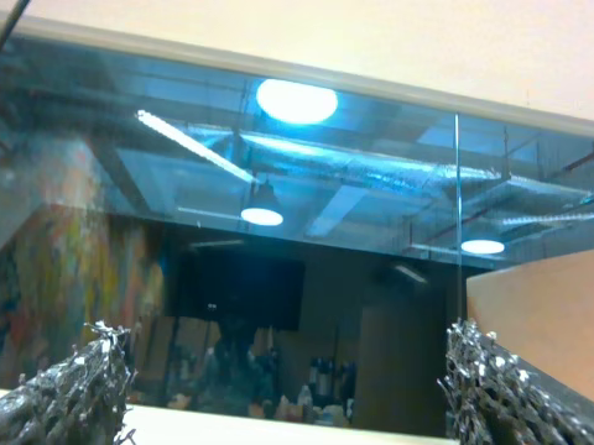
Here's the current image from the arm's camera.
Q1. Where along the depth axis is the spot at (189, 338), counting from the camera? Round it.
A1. roughly 106 cm

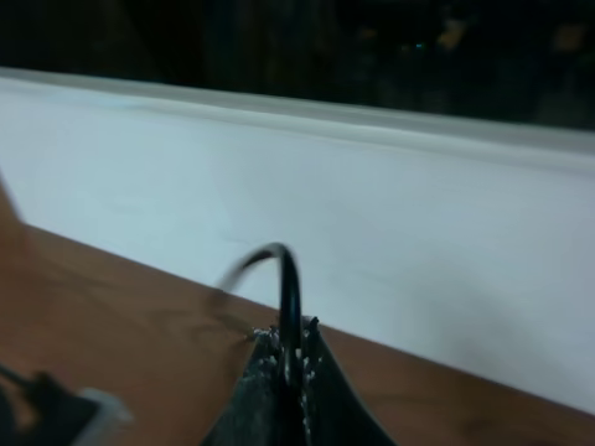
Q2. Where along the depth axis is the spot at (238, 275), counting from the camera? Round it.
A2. roughly 73 cm

